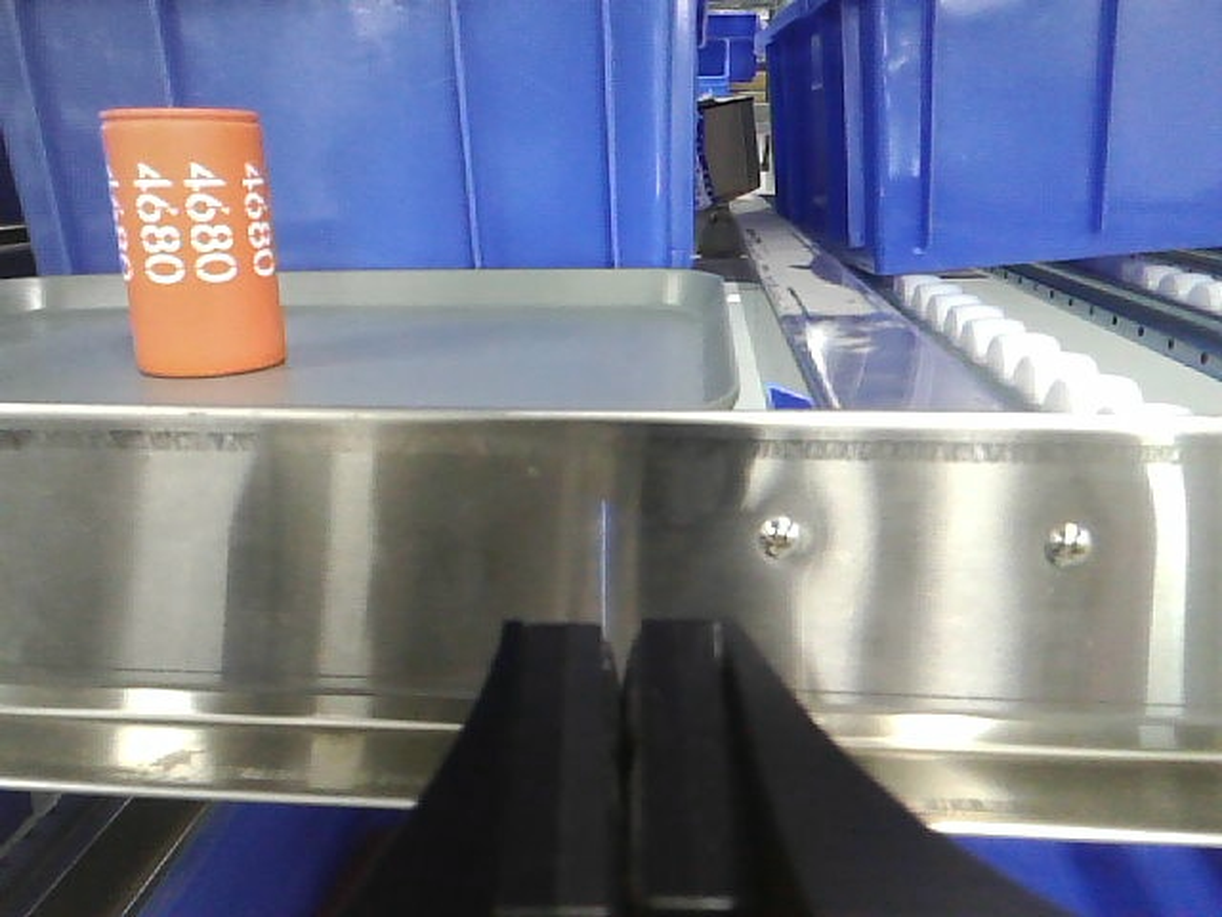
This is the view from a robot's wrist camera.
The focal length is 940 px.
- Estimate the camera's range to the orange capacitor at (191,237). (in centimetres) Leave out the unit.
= 28.8
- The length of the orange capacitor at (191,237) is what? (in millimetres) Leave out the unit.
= 82
